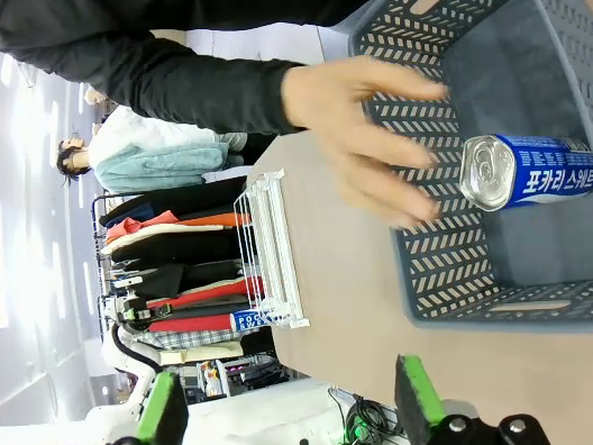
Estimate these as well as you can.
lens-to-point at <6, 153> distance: 2.95 metres
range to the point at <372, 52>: 0.40 metres
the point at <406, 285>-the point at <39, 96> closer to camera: the point at <406, 285>
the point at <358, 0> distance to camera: 0.64 metres
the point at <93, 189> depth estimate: 4.32 metres
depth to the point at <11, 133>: 3.06 metres
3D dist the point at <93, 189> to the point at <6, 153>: 1.41 metres
